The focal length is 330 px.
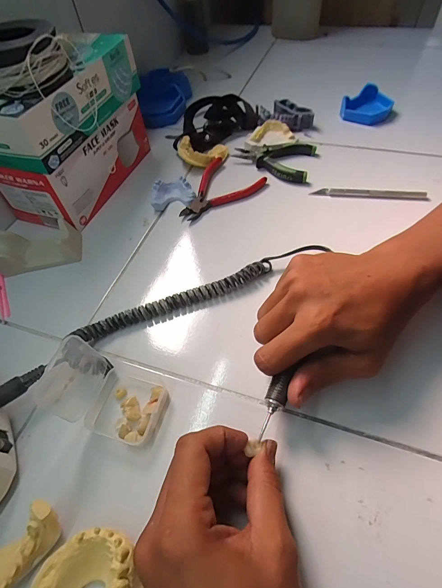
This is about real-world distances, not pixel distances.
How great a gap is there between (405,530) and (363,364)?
0.11m

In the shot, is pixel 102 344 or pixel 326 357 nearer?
pixel 326 357

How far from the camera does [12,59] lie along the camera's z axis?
29.2 centimetres

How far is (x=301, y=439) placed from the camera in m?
0.26

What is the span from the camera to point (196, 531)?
0.17 metres

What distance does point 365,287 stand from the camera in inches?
9.50

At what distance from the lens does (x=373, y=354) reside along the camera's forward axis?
0.791 ft

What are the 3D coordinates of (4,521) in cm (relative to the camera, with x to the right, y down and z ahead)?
(-15.8, 16.6, 23.9)

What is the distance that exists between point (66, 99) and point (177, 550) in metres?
0.40

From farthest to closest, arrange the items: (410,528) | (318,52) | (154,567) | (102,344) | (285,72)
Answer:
(285,72)
(318,52)
(102,344)
(410,528)
(154,567)

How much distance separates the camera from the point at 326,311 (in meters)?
0.23

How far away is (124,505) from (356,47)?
0.95 m

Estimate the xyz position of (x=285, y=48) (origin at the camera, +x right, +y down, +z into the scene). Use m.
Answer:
(0.142, -0.539, 0.716)

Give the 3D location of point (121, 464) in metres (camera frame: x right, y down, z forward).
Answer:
(-0.080, 0.136, 0.260)

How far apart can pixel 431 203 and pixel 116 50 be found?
1.358 ft

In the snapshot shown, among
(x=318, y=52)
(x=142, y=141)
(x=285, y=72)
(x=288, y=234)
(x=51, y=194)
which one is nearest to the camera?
(x=51, y=194)

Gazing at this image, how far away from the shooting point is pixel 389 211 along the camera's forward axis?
0.41 meters

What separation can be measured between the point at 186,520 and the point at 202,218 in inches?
12.84

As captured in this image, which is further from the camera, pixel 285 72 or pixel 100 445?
pixel 285 72

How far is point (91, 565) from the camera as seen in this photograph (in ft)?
0.70

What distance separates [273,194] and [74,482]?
0.38 m

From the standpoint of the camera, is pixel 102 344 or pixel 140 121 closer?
pixel 102 344

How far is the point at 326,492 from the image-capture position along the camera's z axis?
0.24m
